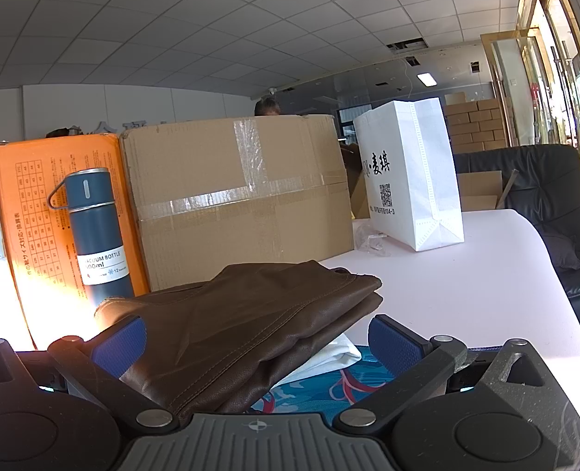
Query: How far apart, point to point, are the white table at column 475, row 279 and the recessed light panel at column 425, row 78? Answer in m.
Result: 5.84 m
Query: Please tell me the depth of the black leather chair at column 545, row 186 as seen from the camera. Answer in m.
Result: 1.28 m
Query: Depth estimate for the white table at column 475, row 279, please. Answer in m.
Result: 0.40 m
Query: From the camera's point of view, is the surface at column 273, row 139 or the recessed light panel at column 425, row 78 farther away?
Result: the recessed light panel at column 425, row 78
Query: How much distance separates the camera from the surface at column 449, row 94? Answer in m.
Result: 5.32 m
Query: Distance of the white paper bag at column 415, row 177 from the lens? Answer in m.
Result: 0.55 m
